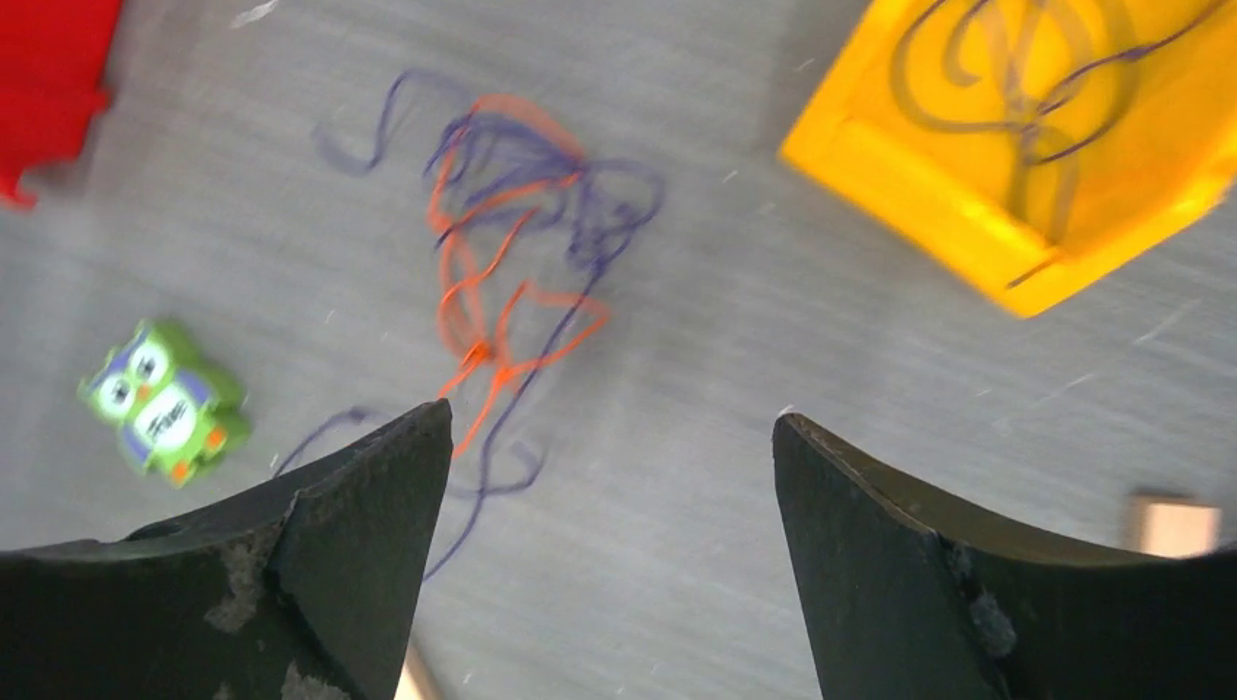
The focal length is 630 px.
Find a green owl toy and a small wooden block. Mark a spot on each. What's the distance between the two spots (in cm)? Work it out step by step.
Green owl toy: at (161, 394), depth ≈ 29.4 cm
Small wooden block: at (1175, 531), depth ≈ 26.2 cm
Gap in the image plane ≈ 45.3 cm
Depth gap = 29.4 - 26.2 = 3.2 cm
Total distance = √(gap in the image plane² + depth gap²) = √(45.3² + 3.2²) = 45.4 cm
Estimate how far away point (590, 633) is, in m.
0.303
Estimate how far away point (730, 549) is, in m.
0.293
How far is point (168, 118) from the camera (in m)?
0.302
